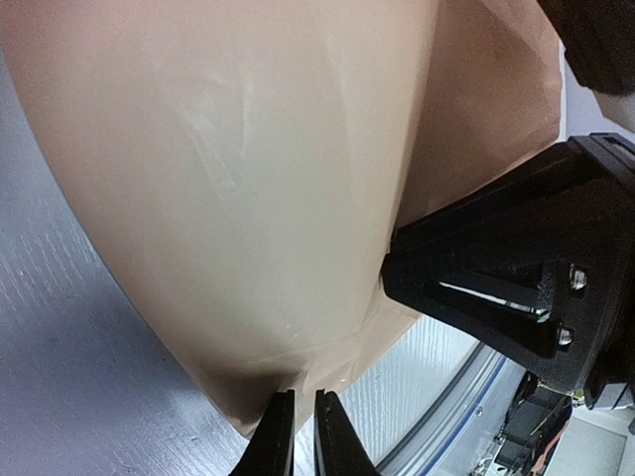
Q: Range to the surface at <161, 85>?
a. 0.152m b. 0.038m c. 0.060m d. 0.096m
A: c
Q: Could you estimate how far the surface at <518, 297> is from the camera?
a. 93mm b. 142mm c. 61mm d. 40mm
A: a
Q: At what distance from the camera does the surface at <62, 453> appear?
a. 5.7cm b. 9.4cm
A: a
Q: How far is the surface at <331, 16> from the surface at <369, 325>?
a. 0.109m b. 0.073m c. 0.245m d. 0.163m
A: a
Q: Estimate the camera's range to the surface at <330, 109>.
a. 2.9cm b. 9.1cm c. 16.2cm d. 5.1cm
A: b
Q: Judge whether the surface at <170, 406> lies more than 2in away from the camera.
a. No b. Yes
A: b
